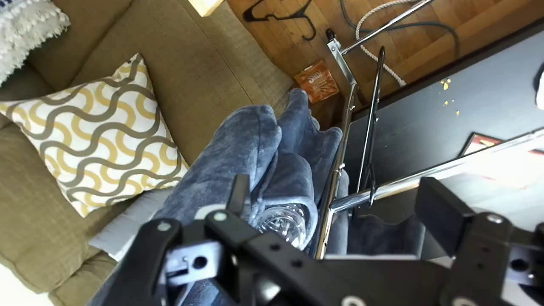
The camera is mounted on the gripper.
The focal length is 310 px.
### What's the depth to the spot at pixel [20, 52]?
~37.5 inches

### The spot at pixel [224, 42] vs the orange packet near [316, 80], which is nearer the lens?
the spot at pixel [224, 42]

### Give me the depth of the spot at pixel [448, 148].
~33.2 inches

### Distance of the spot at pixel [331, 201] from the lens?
~21.6 inches

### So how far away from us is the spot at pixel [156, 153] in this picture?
~38.1 inches

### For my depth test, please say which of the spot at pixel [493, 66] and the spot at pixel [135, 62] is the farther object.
the spot at pixel [135, 62]

